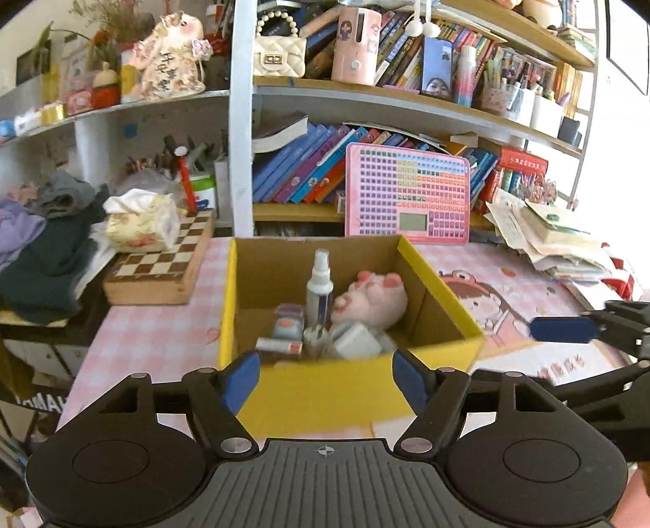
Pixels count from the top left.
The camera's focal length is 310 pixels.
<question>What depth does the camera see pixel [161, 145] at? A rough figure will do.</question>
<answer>77 cm.</answer>
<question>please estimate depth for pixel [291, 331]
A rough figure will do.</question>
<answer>36 cm.</answer>
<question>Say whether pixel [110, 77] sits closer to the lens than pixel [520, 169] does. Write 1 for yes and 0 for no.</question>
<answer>1</answer>
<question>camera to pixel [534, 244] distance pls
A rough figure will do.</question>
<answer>59 cm.</answer>
